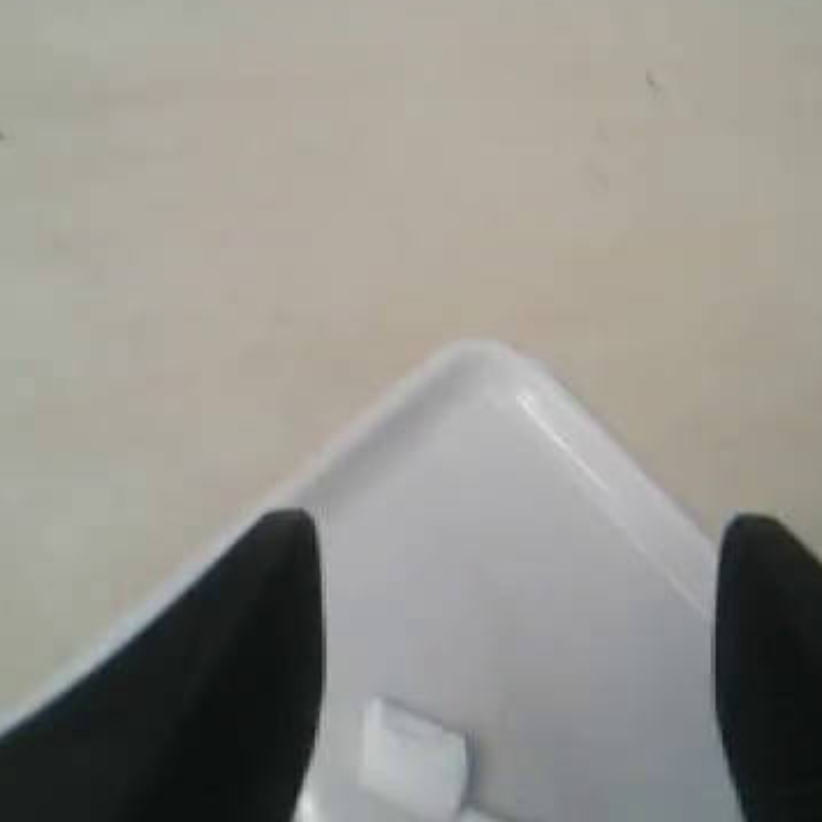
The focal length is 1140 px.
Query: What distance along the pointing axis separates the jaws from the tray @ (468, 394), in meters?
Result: 0.276 meters
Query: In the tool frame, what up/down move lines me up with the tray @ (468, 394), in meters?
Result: Down by 0.112 meters
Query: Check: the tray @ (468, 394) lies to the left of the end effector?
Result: Yes
